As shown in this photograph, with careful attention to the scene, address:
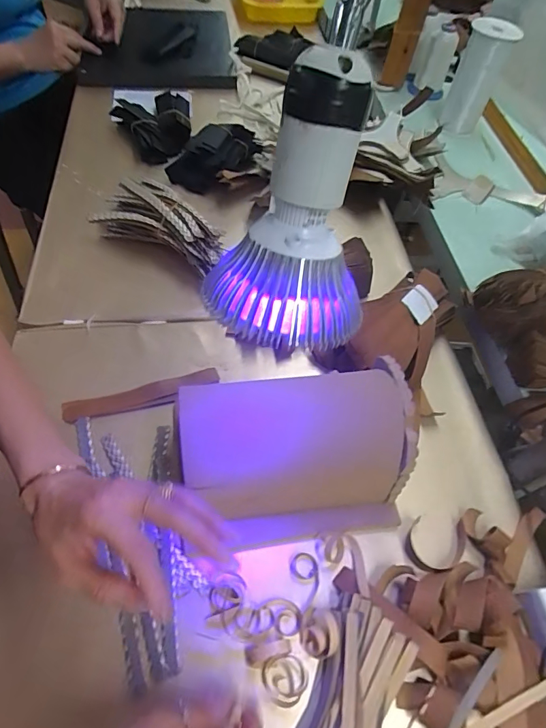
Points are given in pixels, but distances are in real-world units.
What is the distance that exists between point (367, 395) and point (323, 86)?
0.26 m

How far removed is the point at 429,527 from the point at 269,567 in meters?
0.16

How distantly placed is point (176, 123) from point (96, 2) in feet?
1.15

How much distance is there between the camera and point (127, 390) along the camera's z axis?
19.10 inches

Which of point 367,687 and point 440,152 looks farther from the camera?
point 440,152

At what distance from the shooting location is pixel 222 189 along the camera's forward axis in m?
0.66

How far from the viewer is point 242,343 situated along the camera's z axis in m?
0.53

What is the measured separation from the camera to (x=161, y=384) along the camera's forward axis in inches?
19.14

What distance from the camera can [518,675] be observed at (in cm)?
34.3

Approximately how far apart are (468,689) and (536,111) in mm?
858

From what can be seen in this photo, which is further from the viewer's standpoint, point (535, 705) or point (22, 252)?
point (22, 252)

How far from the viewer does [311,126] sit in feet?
0.61

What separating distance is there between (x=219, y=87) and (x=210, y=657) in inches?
35.16

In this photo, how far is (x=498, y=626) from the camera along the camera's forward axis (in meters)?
0.36

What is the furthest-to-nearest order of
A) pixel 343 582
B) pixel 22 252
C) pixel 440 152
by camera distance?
pixel 22 252 → pixel 440 152 → pixel 343 582

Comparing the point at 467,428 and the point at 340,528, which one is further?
the point at 467,428

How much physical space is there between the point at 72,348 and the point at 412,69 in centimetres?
78.5

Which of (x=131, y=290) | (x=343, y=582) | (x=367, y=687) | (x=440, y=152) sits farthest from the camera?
(x=440, y=152)

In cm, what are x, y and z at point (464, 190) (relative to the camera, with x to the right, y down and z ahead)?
(29.6, -26.8, 68.2)

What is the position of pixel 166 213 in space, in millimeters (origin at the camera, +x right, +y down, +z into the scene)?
(-138, -195, 569)

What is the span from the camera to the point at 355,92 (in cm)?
18.1

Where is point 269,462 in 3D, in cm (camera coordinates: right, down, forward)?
(-0.3, 8.4, 37.0)

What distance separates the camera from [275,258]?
217 mm
